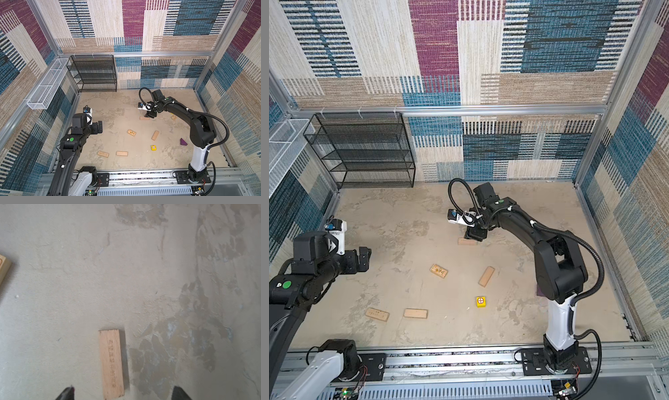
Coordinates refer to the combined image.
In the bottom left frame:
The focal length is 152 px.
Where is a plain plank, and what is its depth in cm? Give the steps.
Pixel: (112, 363)
Opposite edges: (101, 365), (122, 363)
Size in pixels = √((122 - 101)² + (365 - 363)²) = 21 px
Actual size ≈ 2.4 cm
Depth = focal length · actual size / size in pixels = 152 · 2.4 / 21 = 17.4 cm
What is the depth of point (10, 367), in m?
0.168
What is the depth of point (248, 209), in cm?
26.8
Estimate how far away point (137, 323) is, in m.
0.205
